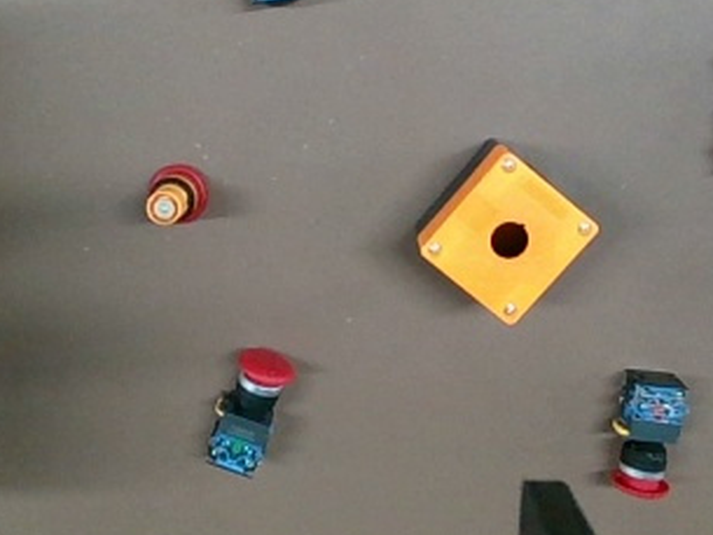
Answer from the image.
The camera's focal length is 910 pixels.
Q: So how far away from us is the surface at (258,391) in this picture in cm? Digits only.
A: 58.5
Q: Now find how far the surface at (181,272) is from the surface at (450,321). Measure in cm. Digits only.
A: 17.9
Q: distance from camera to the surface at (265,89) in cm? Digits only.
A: 56.1
